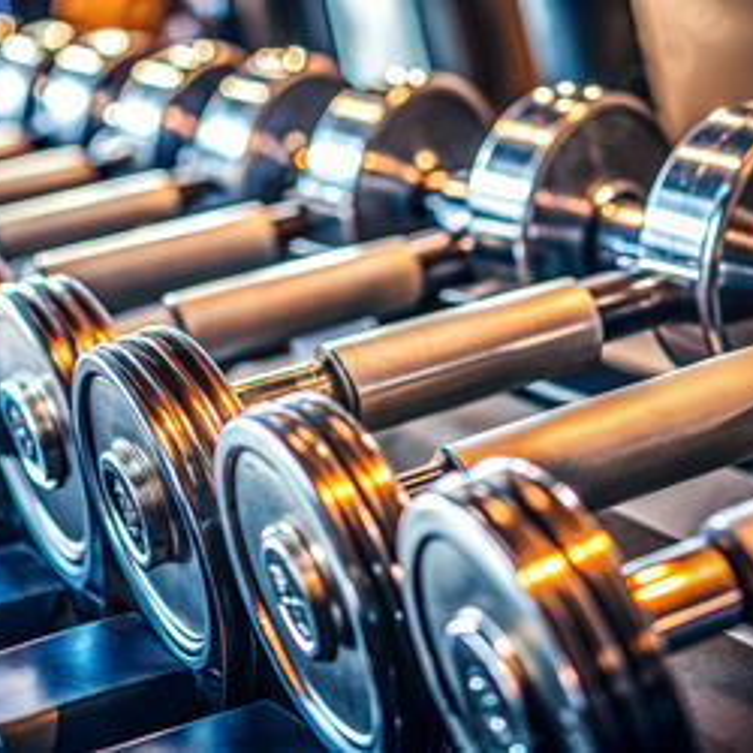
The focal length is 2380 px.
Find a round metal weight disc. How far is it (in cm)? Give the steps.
Position in the image: (161, 486)
Edges: (131, 335), (200, 673)
Apparent size = sqrt((200 - 131)^2 + (673 - 335)^2) = 345 px
Actual size ≈ 16.5 cm
Depth = focal length * actual size / apparent size = 2380 * 16.5 / 345 = 113.8 cm
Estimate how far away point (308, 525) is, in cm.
102.5
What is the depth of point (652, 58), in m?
1.652
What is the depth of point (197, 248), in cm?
149.5
